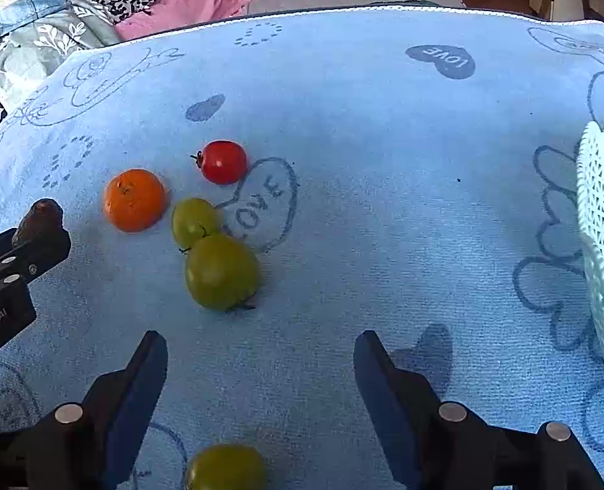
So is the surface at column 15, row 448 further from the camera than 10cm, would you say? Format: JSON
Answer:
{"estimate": false}
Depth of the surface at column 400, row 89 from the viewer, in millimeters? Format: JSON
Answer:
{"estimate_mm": 275}
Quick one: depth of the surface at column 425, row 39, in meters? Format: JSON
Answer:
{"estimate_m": 0.333}
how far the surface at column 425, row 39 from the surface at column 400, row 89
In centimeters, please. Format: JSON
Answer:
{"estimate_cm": 11.5}
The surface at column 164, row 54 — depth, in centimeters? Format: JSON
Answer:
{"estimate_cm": 38.5}
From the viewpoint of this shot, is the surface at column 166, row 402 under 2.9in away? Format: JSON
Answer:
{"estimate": false}
